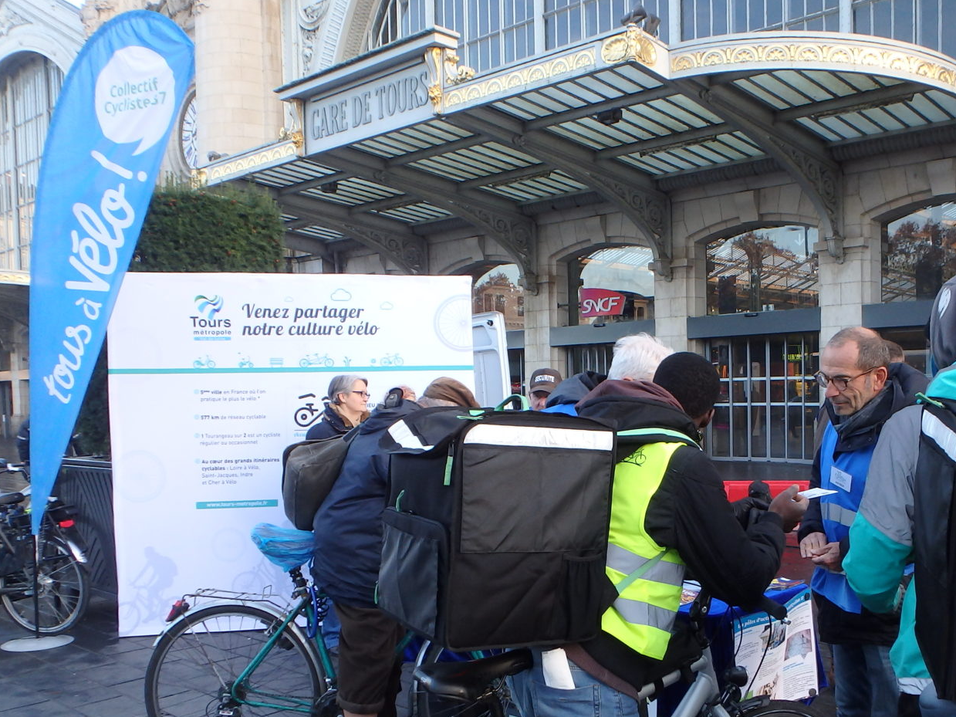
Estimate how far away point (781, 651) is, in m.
3.293
